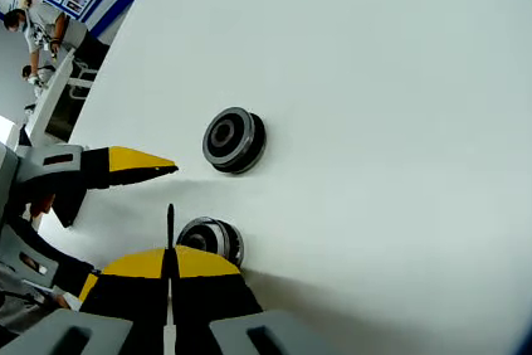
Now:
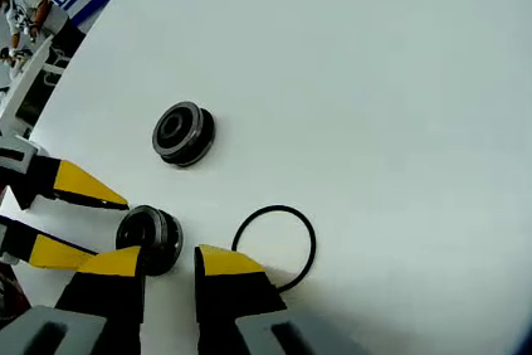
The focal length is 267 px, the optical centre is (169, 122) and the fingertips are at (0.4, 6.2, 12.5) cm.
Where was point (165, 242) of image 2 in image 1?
[228, 253]
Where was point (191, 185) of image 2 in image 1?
[249, 193]
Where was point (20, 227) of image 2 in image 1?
[73, 262]
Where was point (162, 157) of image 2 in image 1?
[215, 166]
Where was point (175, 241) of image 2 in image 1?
[236, 251]
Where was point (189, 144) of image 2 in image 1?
[243, 151]
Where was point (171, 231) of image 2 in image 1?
[233, 241]
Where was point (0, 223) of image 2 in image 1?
[52, 259]
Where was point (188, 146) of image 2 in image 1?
[242, 154]
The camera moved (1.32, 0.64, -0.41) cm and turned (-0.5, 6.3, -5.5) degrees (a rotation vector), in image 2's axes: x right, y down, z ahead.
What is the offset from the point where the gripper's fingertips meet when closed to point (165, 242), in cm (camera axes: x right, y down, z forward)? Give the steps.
In image 1: (228, 253)
Lens distortion: too large to triangulate
Depth ≈ 13.7 cm
Right of the camera ≈ -0.2 cm
Down from the camera ≈ 6.6 cm
Offset = (right, down, depth) − fingertips = (-0.2, 6.6, 13.7) − (0.4, 6.2, 12.5) = (-0.6, 0.4, 1.2) cm
Between the fingers? maybe
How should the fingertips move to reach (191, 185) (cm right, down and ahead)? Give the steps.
In image 1: (249, 193)
Lens distortion: too large to triangulate
Depth ≈ 16.7 cm
Right of the camera = (x − centre x) × depth ÷ focal length = (191 − 169) × 16.7 ÷ 267 = 1.4 cm
Down from the camera = (y − centre y) × depth ÷ focal length = (185 − 122) × 16.7 ÷ 267 = 3.9 cm
Offset = (right, down, depth) − fingertips = (1.4, 3.9, 16.7) − (0.4, 6.2, 12.5) = (1.0, -2.3, 4.2) cm
Between the fingers? no
